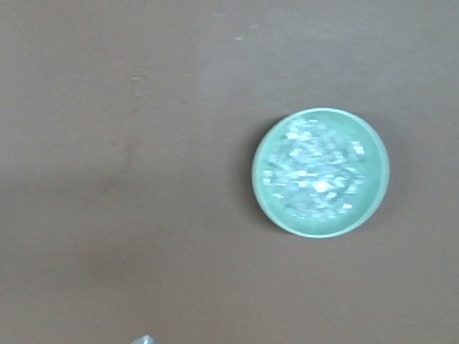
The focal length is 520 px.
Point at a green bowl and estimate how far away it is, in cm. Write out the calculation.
Position in the image: (322, 162)
Edge pixels: (252, 172), (388, 172)
Size in pixels = 388 − 252 = 136 px
Actual size ≈ 14.0 cm
Depth = focal length × actual size ÷ size in pixels = 520 × 14.0 ÷ 136 = 53.5 cm
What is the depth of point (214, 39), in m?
0.567
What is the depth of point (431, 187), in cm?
57.3
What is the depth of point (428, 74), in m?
0.554
